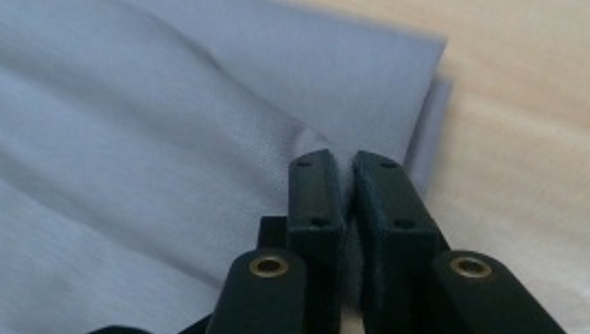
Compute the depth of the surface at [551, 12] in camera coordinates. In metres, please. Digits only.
0.154
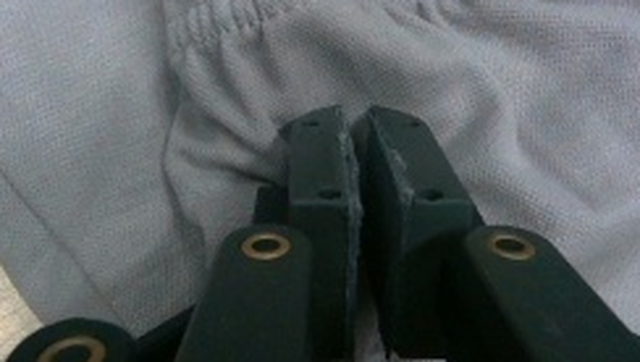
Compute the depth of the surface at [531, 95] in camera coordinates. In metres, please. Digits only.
0.116
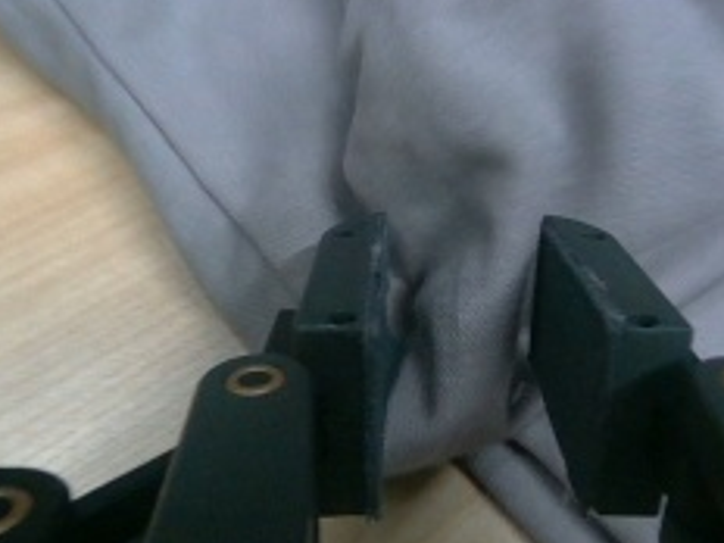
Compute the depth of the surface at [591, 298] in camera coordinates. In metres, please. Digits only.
0.075
